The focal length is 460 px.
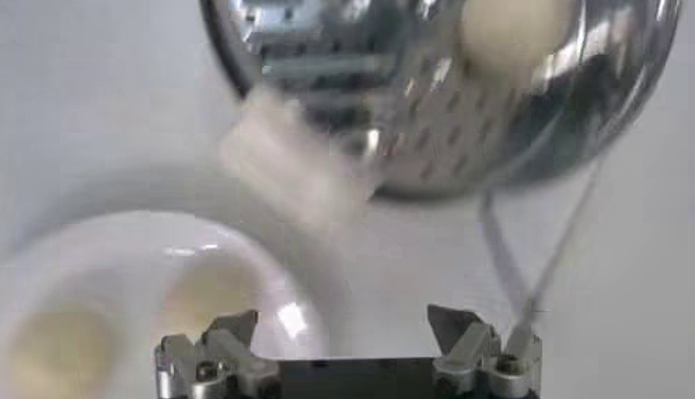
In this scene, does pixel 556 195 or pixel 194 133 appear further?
pixel 556 195

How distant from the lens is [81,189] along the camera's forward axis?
397 millimetres

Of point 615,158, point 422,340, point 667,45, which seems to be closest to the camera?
point 667,45

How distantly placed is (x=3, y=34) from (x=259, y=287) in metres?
0.310

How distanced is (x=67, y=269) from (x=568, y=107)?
1.340 ft

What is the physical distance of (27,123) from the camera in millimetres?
388

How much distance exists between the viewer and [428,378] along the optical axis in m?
0.153

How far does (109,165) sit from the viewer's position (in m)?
0.404

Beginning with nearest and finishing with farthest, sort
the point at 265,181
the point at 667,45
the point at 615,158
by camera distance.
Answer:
1. the point at 265,181
2. the point at 667,45
3. the point at 615,158

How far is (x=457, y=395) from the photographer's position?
0.479 feet

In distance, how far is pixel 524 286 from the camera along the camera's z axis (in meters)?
0.511

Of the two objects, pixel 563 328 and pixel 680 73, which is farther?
pixel 680 73

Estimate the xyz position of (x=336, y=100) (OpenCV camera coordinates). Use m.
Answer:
(-0.007, -0.066, 0.311)

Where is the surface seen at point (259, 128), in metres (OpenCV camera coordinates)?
(-0.047, -0.038, 0.246)

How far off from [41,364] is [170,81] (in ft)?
0.884

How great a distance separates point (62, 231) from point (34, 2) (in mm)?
203

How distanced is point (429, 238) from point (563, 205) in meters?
0.170

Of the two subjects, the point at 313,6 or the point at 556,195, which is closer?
the point at 313,6

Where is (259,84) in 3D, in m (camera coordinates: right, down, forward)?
(-0.057, -0.074, 0.300)

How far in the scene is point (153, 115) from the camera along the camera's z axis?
0.417 metres

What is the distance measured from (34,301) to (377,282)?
1.003ft

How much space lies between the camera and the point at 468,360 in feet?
0.510

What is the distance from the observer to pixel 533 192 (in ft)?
1.704
